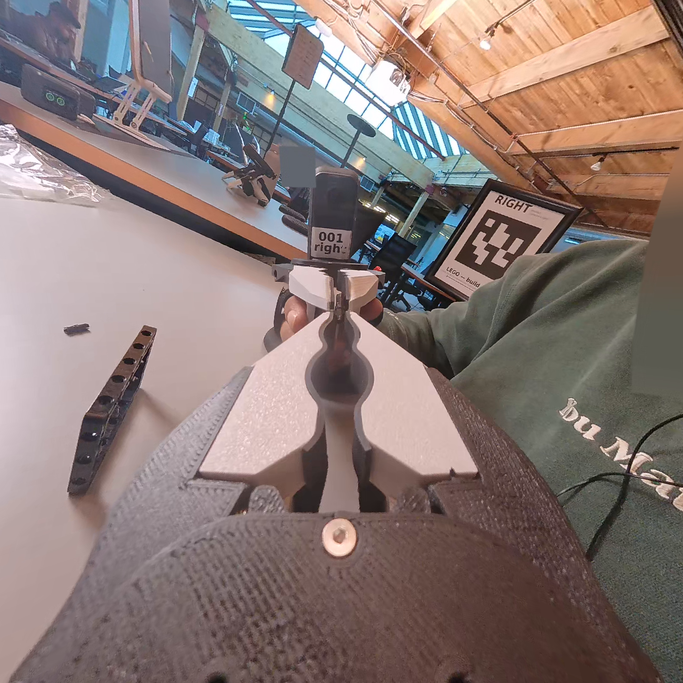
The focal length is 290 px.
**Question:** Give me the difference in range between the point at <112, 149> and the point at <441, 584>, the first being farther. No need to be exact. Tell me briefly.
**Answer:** 53 cm.

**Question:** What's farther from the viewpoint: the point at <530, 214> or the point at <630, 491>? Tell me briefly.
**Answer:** The point at <530, 214>, it's more distant.

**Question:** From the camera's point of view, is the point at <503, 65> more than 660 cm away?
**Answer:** Nope

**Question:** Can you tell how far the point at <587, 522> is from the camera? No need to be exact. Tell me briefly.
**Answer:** The depth is 18 cm.

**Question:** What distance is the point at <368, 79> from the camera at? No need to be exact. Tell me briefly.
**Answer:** I'd estimate 404 cm.

